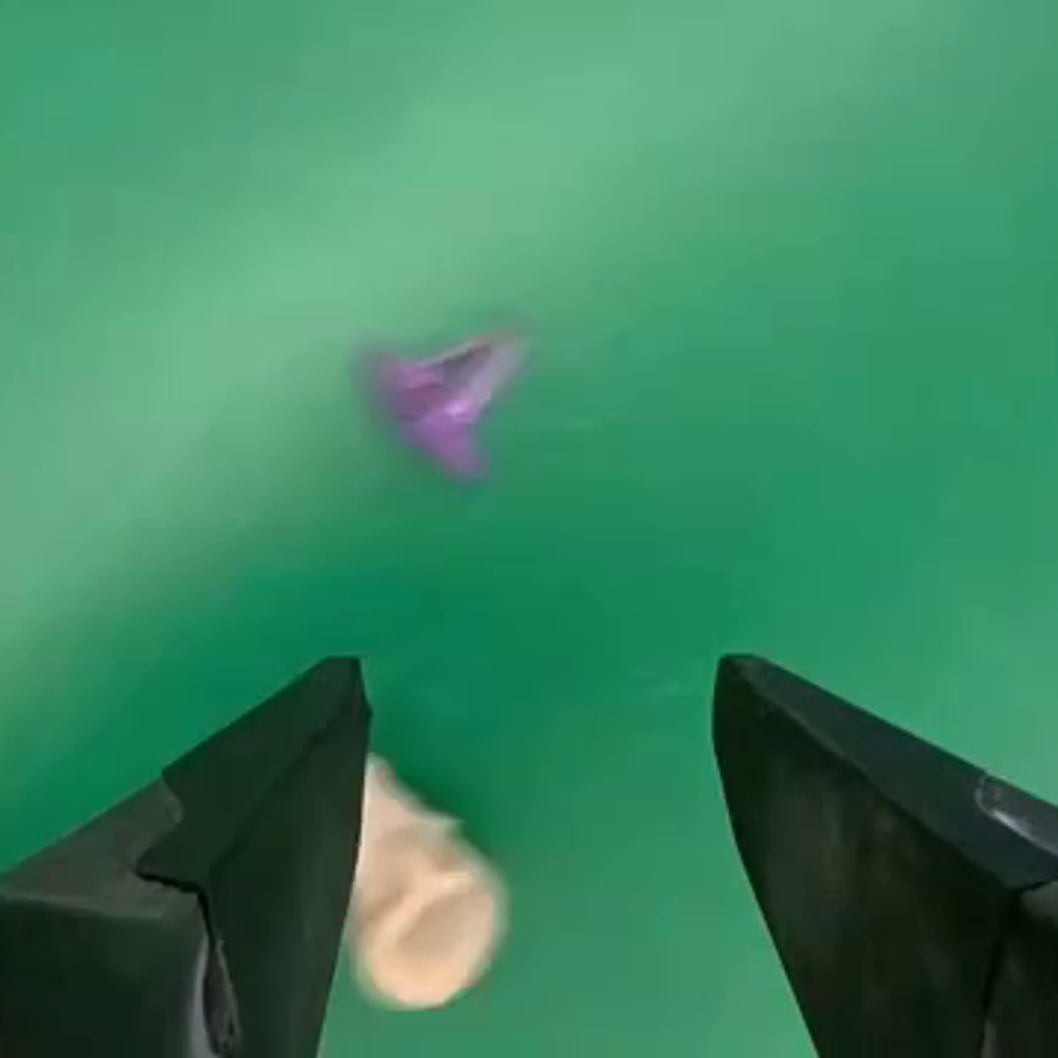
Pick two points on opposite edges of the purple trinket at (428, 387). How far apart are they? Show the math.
True size ~ 1.4 cm
Edges: (361, 366), (487, 407)
Size in the image = sqrt((487 - 361)**2 + (407 - 366)**2) = 133 px
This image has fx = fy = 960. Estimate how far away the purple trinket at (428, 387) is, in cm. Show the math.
Depth = focal length * true size / size in the image = 960 * 1.4 / 133 = 10.1 cm
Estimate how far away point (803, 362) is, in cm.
11.6
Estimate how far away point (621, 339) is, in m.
0.106
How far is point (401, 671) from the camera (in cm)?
10.5
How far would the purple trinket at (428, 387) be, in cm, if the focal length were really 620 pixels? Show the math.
Depth = focal length * true size / size in the image = 620 * 1.4 / 133 = 6.5 cm
